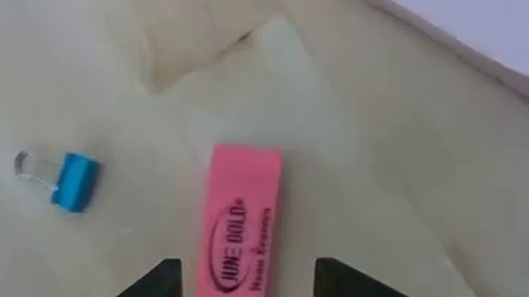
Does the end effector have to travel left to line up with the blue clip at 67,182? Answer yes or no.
yes
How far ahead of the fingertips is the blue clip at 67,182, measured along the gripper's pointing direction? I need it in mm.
32 millimetres
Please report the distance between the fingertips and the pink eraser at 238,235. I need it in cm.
2.5 centimetres
